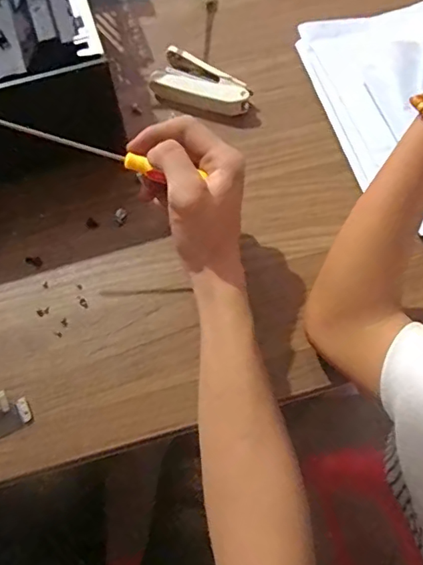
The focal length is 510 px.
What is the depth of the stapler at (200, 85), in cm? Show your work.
Edge pixels: (156, 70), (240, 115)
True size ≈ 8.7 cm
Apparent size = √((240 - 156)² + (115 - 70)²) = 95 px
Distance = focal length × true size / apparent size = 510 × 8.7 / 95 = 46.7 cm
